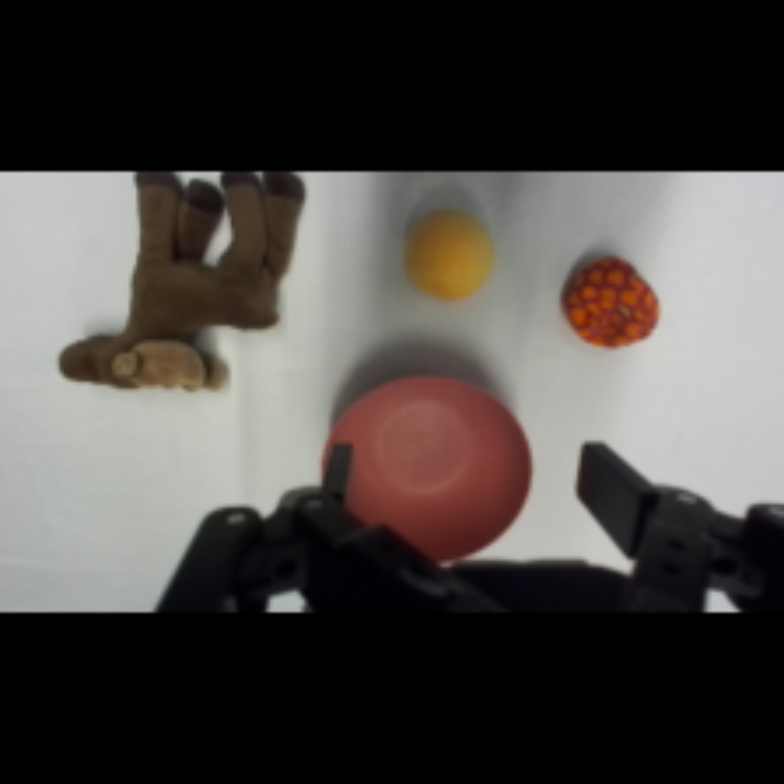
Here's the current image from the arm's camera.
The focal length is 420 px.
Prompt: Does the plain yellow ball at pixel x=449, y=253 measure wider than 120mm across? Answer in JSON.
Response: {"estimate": false}

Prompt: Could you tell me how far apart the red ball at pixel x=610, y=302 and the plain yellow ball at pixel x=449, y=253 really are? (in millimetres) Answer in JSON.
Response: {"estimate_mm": 130}

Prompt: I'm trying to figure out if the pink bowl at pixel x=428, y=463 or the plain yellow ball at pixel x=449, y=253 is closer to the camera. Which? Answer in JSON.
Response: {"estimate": "plain yellow ball"}

